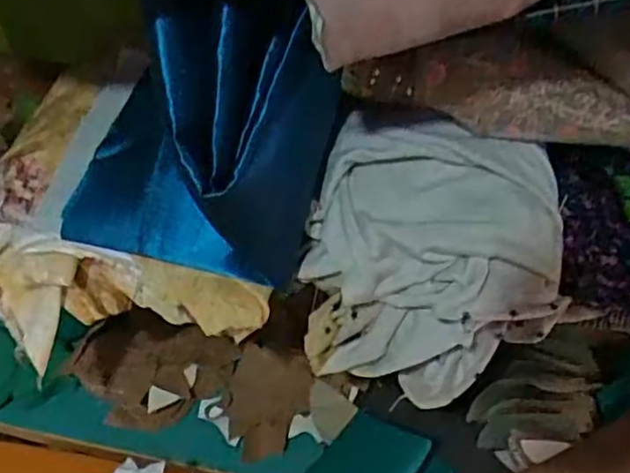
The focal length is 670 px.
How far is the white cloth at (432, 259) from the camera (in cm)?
51.2
